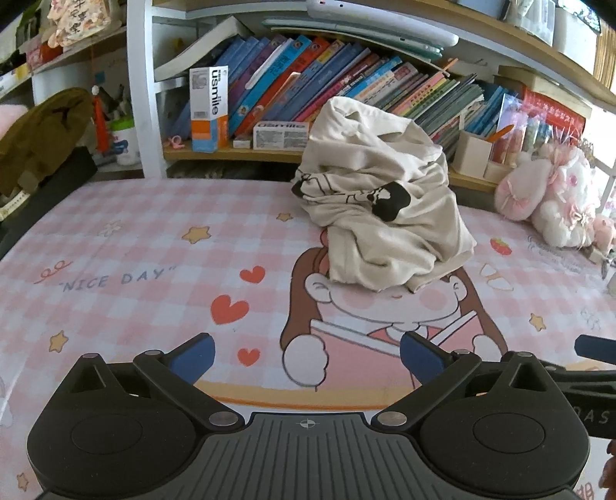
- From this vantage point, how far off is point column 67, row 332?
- Approximately 19 cm
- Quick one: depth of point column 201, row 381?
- Approximately 18 cm
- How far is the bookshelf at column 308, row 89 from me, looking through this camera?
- Approximately 42 cm
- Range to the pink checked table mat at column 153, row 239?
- Approximately 31 cm
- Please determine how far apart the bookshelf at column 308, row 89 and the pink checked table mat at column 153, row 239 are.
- Approximately 34 cm
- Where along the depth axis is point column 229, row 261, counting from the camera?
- Approximately 28 cm
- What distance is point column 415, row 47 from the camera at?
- Approximately 31 cm
